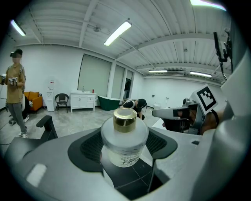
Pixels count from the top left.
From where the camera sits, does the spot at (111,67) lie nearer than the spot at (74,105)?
no
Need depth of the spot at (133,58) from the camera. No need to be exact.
roughly 279 cm
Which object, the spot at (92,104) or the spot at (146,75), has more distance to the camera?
the spot at (146,75)
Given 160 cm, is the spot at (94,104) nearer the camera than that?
no
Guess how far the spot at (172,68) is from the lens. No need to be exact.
roughly 283 cm
